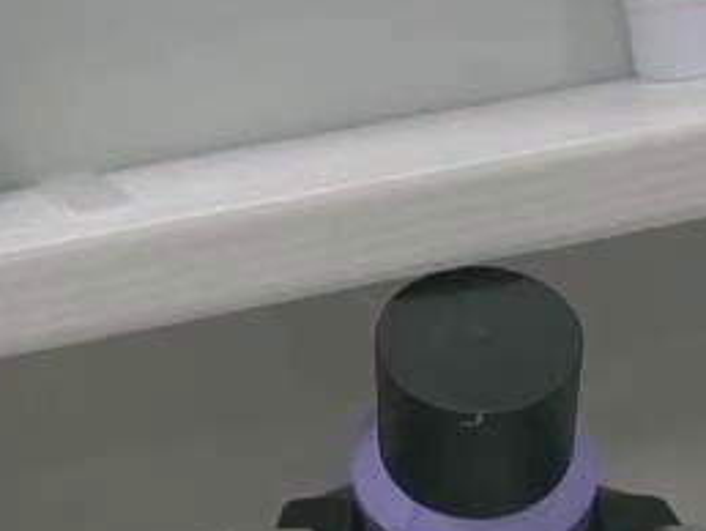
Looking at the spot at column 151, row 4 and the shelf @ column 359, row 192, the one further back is the spot at column 151, row 4.
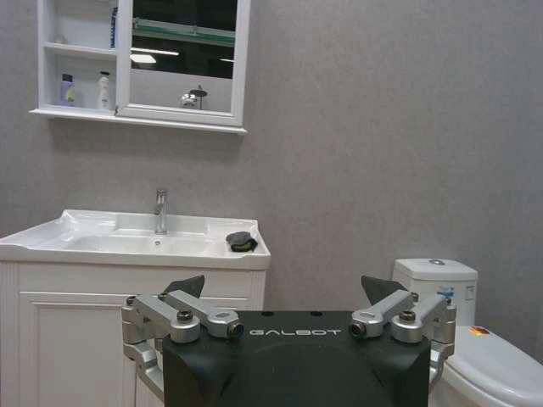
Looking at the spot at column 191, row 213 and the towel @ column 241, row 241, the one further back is the spot at column 191, row 213.
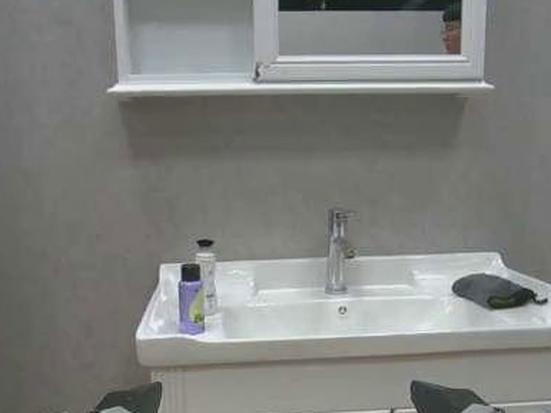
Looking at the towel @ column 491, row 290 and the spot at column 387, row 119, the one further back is the spot at column 387, row 119.
